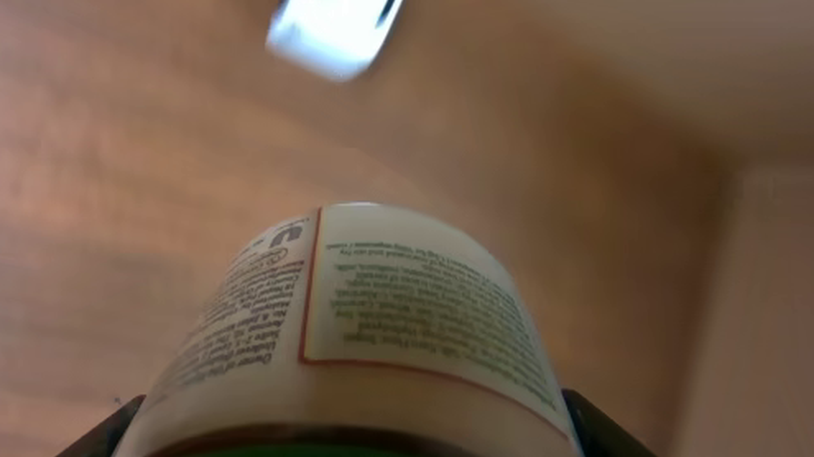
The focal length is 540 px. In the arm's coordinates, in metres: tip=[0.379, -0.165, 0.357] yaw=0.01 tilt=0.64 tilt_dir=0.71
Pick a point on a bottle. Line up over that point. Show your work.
Bottle: pixel (374, 332)
Spot straight below the gripper: (120, 250)
Offset right in the picture ≈ -0.009 m, after correcting for the viewing angle (in raw pixels, the point is right of the landing spot)
Offset up in the picture ≈ 0.022 m, after correcting for the viewing angle (in raw pixels, the point is below the landing spot)
Picture right, in the arm's axes = (cos(yaw), sin(yaw)) = (cos(0.01), sin(0.01)) = (1.000, 0.010)
Picture up, in the arm's axes = (-sin(yaw), cos(yaw)) = (-0.010, 1.000)
Move = offset right × picture right + offset up × picture up = -0.009 × (1.000, 0.010) + 0.022 × (-0.010, 1.000) = (-0.009, 0.022) m
Target = tip + move = (0.379, -0.165) + (-0.009, 0.022) = (0.370, -0.143) m
Length of the move = √((-0.009)² + 0.022²) = 0.024 m
Lined up before moving (within 0.02 m)? 0.024 ≥ 0.02, so no
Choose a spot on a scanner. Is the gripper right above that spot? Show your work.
Scanner: pixel (344, 4)
Spot straight below the gripper: (120, 250)
Offset right in the picture ≈ 0.166 m
Offset up in the picture ≈ 0.201 m
Picture right, in the arm's axes = (cos(yaw), sin(yaw)) = (cos(0.01), sin(0.01)) = (1.000, 0.010)
Picture up, in the arm's axes = (-sin(yaw), cos(yaw)) = (-0.010, 1.000)
Move = offset right × picture right + offset up × picture up = 0.166 × (1.000, 0.010) + 0.201 × (-0.010, 1.000) = (0.164, 0.203) m
Target = tip + move = (0.379, -0.165) + (0.164, 0.203) = (0.543, 0.038) m
Length of the move = √(0.164² + 0.203²) = 0.261 m
Lined up (within 0.02 m)? 0.261 ≥ 0.02, so no
